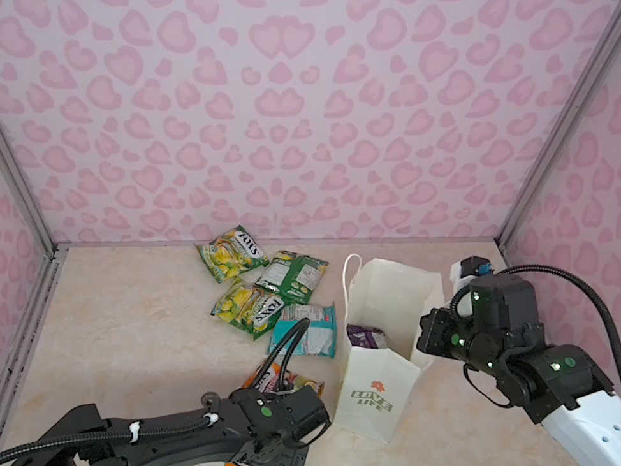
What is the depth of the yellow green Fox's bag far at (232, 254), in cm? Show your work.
Endpoints: (206, 265), (258, 242)
True span ≈ 14.2 cm
Span in pixels = √((258 - 206)² + (265 - 242)²) = 57 px
Focal length ≈ 480 px
Distance = focal length × true span / span in pixels = 480 × 14.2 / 57 = 119.6 cm
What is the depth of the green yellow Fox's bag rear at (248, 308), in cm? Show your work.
Endpoints: (236, 328), (259, 287)
True span ≈ 10.7 cm
Span in pixels = √((259 - 236)² + (328 - 287)²) = 47 px
Distance = focal length × true span / span in pixels = 480 × 10.7 / 47 = 109.3 cm
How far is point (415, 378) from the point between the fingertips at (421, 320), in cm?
10.4
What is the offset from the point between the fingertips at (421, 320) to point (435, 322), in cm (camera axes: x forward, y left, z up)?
-10.7, 1.9, 0.6
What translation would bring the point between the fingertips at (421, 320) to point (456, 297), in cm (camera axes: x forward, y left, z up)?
-13.2, 0.0, 4.1
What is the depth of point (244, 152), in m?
1.069
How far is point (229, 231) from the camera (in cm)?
121.7
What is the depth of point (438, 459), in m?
0.884
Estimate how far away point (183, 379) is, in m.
0.989
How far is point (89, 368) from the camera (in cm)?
99.7
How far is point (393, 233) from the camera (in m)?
1.253
